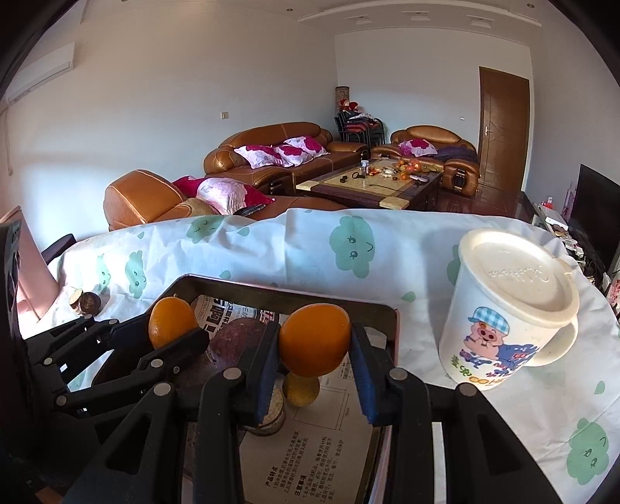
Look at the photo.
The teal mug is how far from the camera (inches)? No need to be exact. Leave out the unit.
No teal mug visible.
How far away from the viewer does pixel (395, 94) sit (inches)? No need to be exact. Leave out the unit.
123
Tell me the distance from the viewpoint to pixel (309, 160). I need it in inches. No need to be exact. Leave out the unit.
102
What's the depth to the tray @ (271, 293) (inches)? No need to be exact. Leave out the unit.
7
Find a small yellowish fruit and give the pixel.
(301, 390)
